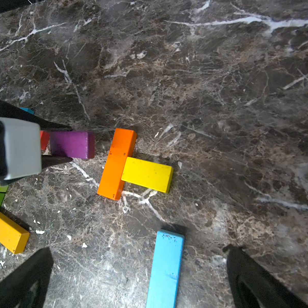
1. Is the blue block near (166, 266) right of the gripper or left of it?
Right
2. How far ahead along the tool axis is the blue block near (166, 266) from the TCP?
2.0 in
